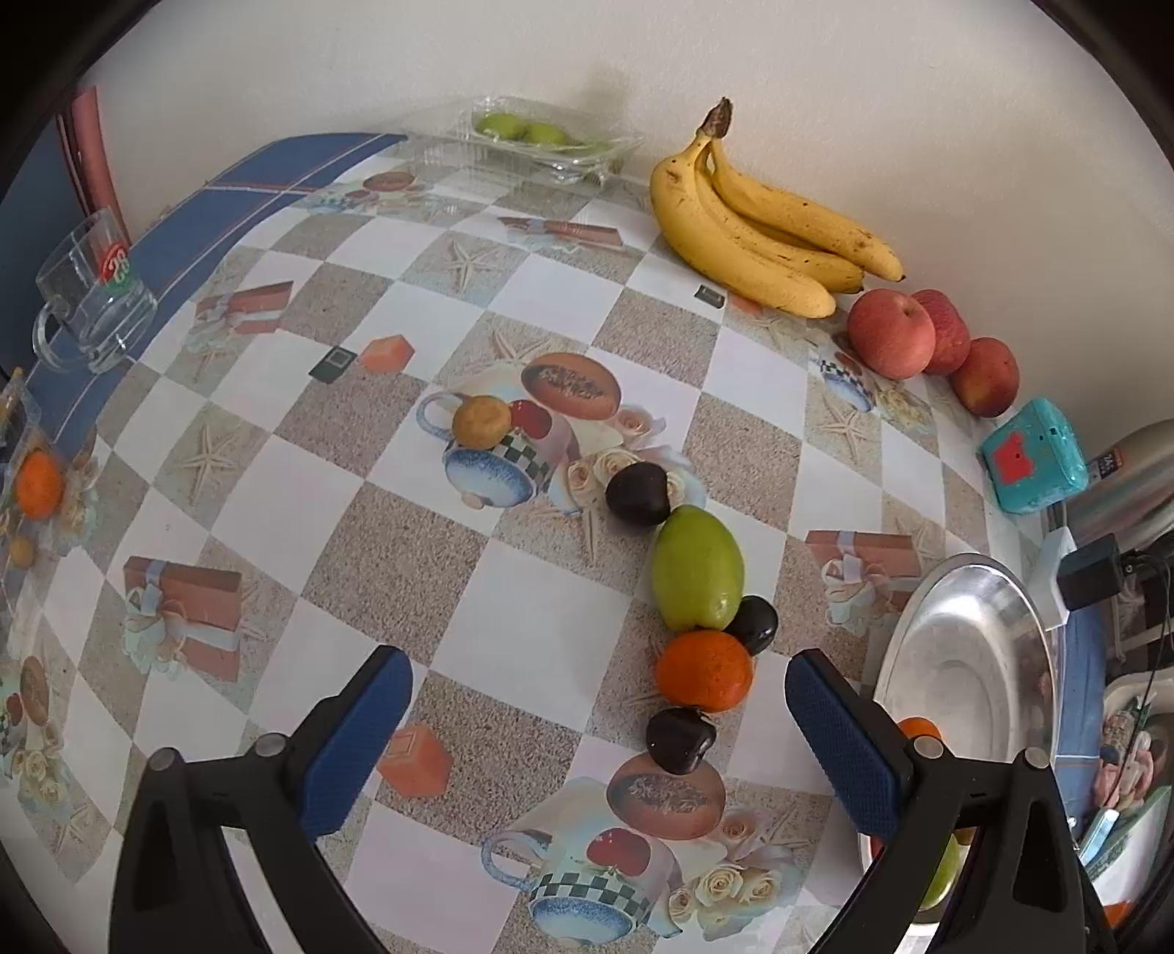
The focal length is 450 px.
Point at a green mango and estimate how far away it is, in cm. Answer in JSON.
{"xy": [698, 574], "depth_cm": 16.8}
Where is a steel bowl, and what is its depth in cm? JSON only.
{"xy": [968, 657], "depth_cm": 21.4}
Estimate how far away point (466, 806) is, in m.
0.15
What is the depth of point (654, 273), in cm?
27.9
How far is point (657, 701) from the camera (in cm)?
17.8
